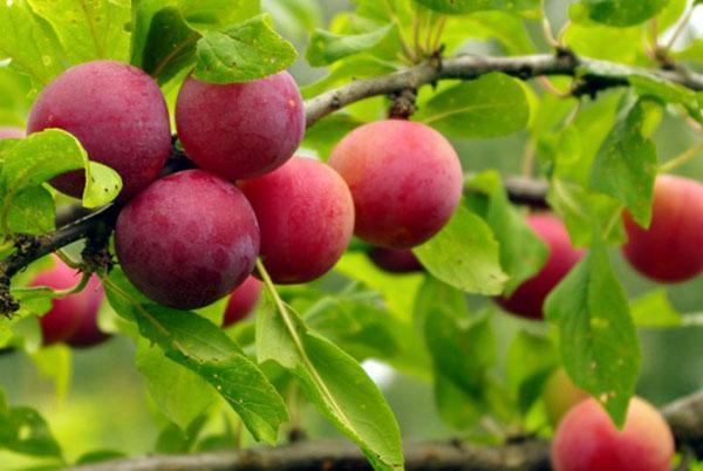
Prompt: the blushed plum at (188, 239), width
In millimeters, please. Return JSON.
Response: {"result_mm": 38}

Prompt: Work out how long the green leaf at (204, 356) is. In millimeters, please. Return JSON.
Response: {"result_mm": 62}

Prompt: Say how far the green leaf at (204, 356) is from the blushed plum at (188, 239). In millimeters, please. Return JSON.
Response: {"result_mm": 37}

